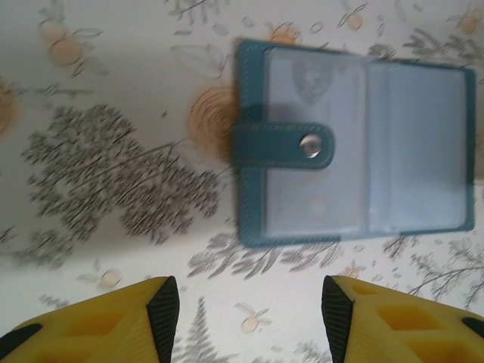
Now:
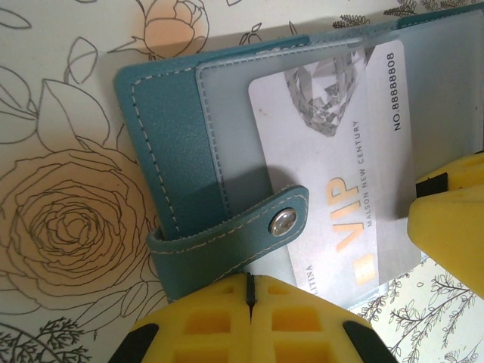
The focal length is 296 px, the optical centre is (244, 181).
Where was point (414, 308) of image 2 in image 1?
[434, 261]
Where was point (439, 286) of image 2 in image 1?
[456, 252]
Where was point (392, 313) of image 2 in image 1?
[413, 257]
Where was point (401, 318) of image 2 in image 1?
[422, 264]
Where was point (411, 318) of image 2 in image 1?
[431, 268]
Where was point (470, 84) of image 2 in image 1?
[469, 93]
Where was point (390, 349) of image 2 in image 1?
[412, 289]
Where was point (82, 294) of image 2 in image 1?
[222, 161]
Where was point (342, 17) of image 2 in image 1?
[375, 44]
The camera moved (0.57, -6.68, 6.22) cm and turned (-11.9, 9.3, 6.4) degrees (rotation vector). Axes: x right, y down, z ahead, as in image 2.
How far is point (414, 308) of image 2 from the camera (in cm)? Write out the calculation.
Match in image 1: (434, 261)
Lens distortion: small
With the camera's turn undone = (434, 261) rotated by (11.9, -9.3, -6.4) degrees = (372, 177)
Shift in y = 177 − 308 = -131 px
Pixels from centre = 177 − 181 = -4 px
Depth = (focal length × move down − pixels from centre × move ahead) / shift = (296 × (-6.68) − (-4) × 6.22) / (-131) = (-1977.28 − (-24.88)) / (-131) = -1952.4 / (-131) = 14.9 cm
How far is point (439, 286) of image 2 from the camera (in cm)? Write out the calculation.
Match in image 1: (456, 252)
Lens distortion: small
With the camera's turn undone = (456, 252) rotated by (11.9, -9.3, -6.4) degrees = (390, 167)
Shift in y = 167 − 286 = -119 px
Pixels from centre = 167 − 181 = -14 px
Depth = (focal length × move down − pixels from centre × move ahead) / shift = (296 × (-6.68) − (-14) × 6.22) / (-119) = (-1977.28 − (-87.08)) / (-119) = -1890.2 / (-119) = 15.9 cm
